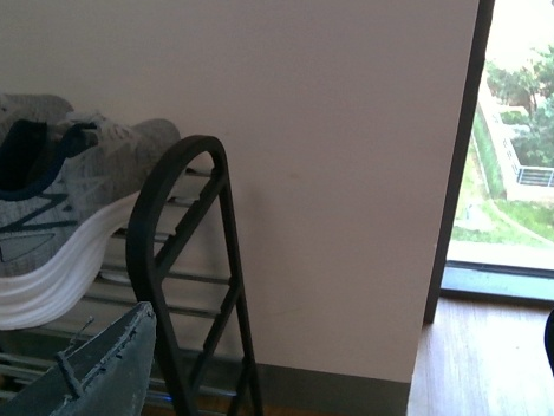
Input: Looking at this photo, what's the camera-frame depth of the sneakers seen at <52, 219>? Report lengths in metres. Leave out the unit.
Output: 0.329
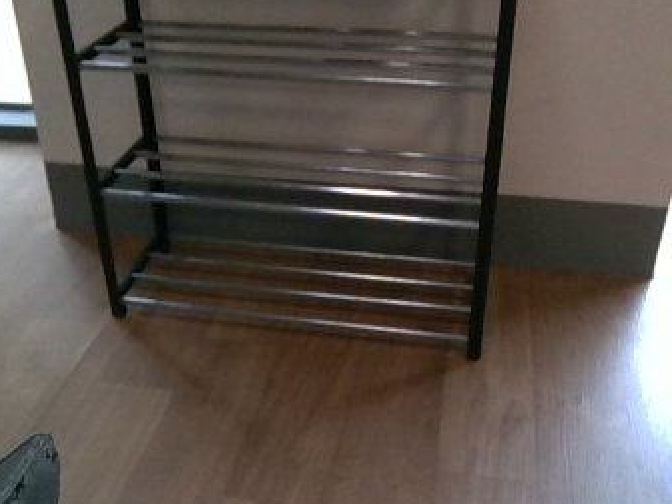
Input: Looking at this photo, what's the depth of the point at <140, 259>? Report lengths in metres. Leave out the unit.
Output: 1.253
